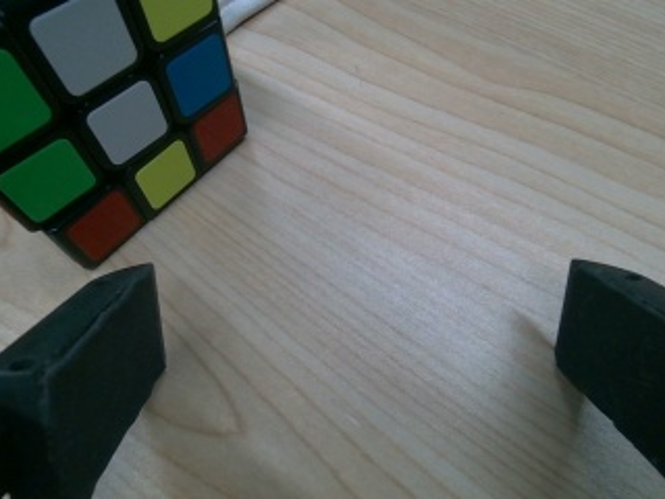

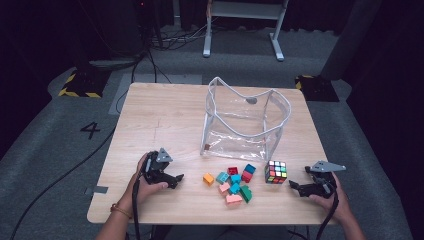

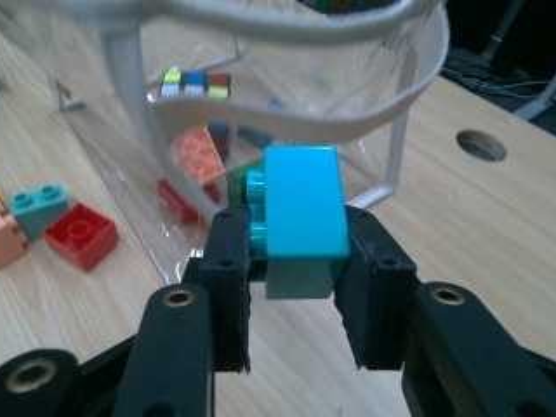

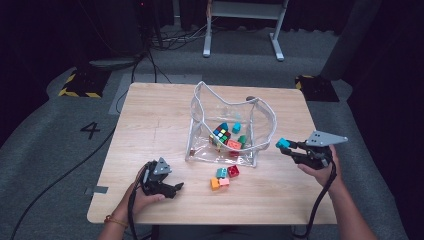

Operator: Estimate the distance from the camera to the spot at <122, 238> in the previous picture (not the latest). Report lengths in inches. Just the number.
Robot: 10.1
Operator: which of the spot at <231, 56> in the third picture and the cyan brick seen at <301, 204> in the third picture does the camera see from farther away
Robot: spot at <231, 56> in the third picture
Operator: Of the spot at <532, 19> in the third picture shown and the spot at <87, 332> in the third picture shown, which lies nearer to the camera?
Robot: spot at <87, 332> in the third picture shown
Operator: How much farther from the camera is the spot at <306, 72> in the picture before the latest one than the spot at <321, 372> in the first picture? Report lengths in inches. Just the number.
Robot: 13.3
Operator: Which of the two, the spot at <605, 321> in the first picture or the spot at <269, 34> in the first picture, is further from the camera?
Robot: spot at <269, 34> in the first picture
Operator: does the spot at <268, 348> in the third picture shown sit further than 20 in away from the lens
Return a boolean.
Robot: False
